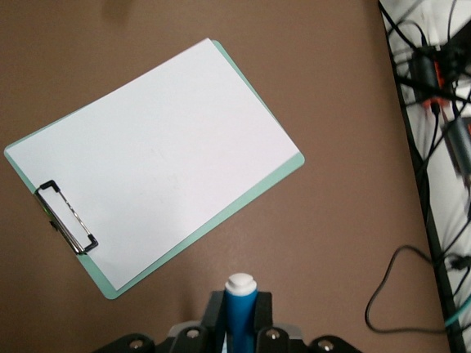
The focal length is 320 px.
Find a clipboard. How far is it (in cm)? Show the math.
Position in the image: (155, 163)
Opposite edges: (54, 227), (251, 86)
Span in the image = sqrt((251 - 54)^2 + (227 - 86)^2) = 242 px
Physical span ≈ 31.0 cm
Distance = focal length * physical span / span in the image = 320 * 31.0 / 242 = 41.0 cm
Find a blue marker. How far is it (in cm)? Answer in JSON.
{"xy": [240, 286], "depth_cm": 15.1}
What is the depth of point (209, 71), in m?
0.45
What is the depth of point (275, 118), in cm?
45.4
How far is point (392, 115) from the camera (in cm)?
49.7
